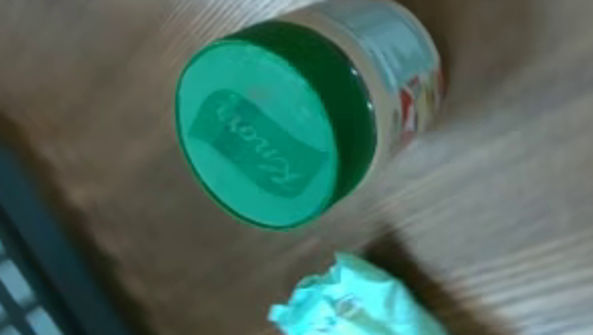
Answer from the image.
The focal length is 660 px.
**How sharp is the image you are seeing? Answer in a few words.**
Soft and somewhat blurry.

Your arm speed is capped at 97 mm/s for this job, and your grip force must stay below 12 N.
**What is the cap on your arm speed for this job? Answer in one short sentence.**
My arm speed is capped at 97 mm/s.

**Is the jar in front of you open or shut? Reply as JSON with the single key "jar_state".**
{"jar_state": "shut"}

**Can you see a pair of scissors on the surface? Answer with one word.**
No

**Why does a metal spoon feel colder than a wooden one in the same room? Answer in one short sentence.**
Metal conducts heat away from the hand faster than wood does.

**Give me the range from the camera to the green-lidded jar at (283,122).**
Depth: 8.0 inches.

